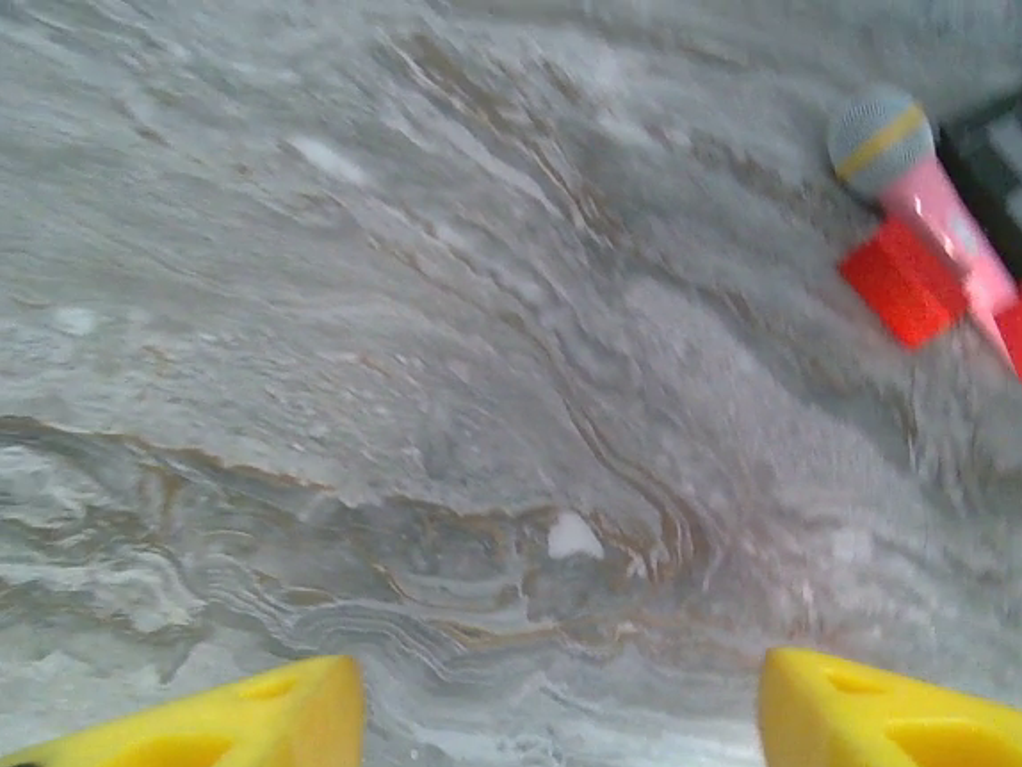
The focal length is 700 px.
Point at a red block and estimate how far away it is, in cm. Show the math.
Position in the image: (896, 274)
Opposite edges: (868, 240), (944, 330)
Apparent size = √((944 − 868)² + (330 − 240)²) = 118 px
True size ≈ 6.0 cm
Depth = focal length × true size ÷ apparent size = 700 × 6.0 ÷ 118 = 35.6 cm
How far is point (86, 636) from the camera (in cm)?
18.9
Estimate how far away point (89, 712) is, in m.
0.183
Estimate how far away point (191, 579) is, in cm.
20.4
